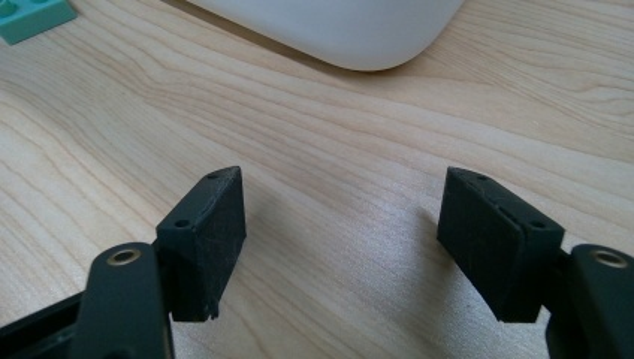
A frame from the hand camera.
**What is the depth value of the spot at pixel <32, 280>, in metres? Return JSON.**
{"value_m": 0.098}

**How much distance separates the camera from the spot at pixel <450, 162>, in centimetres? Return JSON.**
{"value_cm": 11.8}

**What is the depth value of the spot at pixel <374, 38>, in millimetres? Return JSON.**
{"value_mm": 118}

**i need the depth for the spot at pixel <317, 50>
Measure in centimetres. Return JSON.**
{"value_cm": 12.7}

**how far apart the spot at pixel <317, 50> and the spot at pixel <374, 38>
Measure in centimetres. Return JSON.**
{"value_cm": 2.3}

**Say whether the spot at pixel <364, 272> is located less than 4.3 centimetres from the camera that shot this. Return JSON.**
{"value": false}

